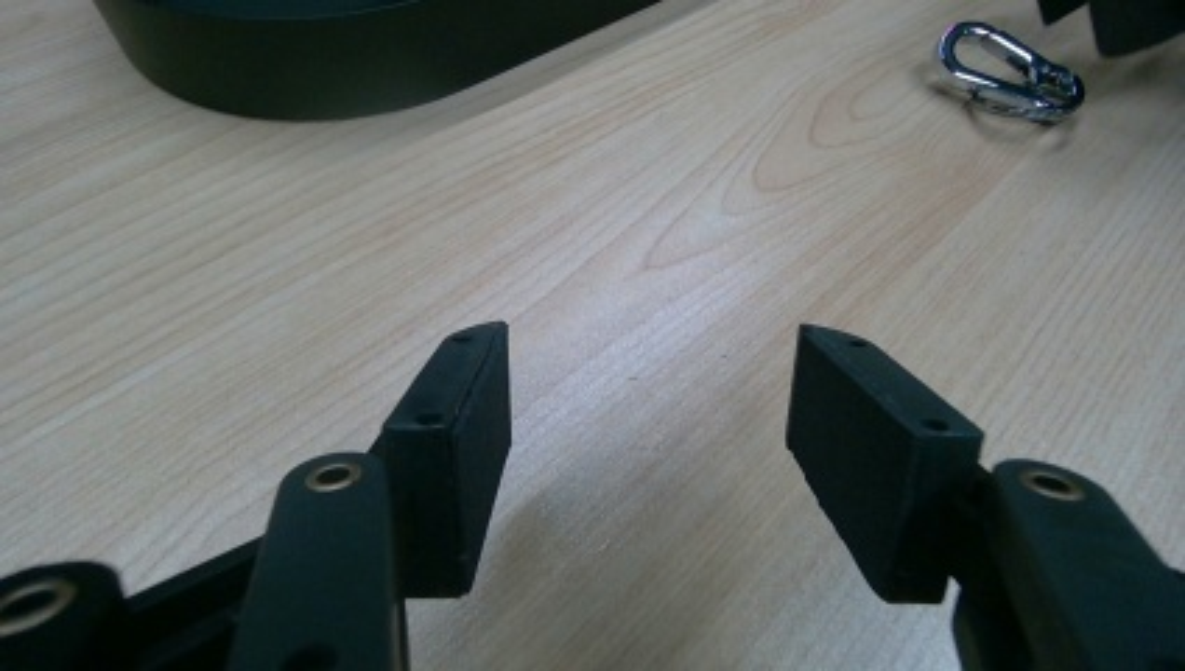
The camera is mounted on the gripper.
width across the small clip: 2 centimetres.
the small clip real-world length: 5 centimetres.
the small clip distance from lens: 19 centimetres.
